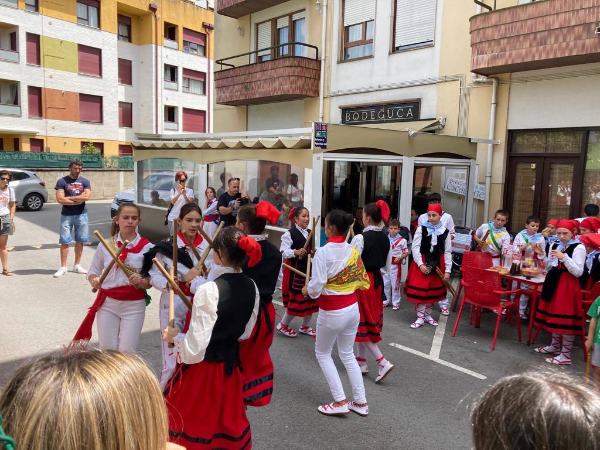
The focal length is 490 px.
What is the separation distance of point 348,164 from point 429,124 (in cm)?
228

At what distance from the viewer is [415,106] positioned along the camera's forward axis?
12.1 metres

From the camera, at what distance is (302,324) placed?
6.43 m

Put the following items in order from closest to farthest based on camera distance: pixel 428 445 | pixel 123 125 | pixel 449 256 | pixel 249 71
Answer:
pixel 428 445, pixel 449 256, pixel 249 71, pixel 123 125

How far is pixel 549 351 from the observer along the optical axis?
5941 mm

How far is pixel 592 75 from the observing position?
9109mm

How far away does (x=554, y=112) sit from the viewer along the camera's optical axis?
9.78 meters

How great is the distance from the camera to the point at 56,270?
9188mm

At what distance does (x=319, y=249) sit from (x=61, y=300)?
16.2ft

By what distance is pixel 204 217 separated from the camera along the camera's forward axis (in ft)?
32.0

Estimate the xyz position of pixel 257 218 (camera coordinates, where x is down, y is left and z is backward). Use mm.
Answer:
(-61, 386, -4418)

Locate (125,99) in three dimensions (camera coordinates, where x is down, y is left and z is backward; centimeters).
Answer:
(-804, 1115, -3109)

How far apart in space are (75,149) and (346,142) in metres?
24.9

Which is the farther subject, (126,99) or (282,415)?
(126,99)

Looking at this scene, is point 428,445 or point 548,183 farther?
point 548,183

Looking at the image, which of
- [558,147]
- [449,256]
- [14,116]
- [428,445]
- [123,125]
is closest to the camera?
[428,445]

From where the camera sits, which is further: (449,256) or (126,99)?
(126,99)

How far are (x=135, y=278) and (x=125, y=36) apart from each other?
31.7 metres

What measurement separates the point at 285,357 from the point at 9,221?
611 cm

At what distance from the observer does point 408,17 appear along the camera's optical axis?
476 inches

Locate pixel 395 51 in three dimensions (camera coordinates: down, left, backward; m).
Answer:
(-4.47, -2.46, -12.50)

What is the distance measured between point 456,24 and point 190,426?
36.0ft

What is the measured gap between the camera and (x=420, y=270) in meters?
6.83
